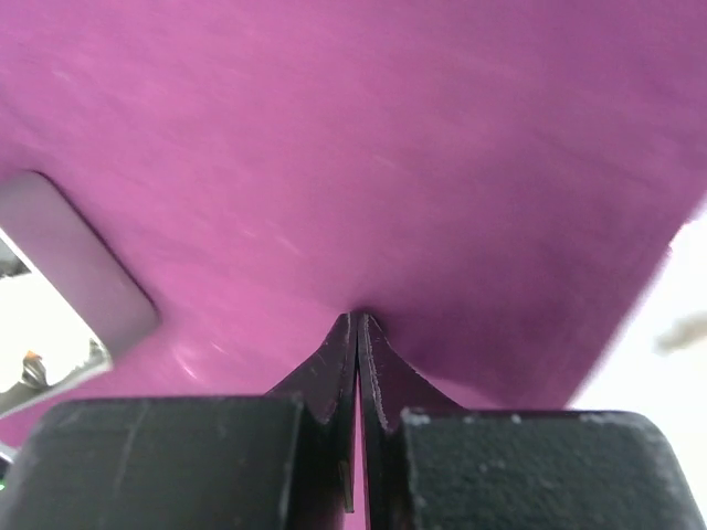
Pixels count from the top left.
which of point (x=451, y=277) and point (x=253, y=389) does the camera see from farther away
point (x=253, y=389)

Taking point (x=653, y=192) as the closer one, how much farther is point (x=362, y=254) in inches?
1.4 inches

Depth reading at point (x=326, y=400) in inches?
3.0 inches

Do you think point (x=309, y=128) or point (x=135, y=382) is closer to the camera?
point (x=309, y=128)

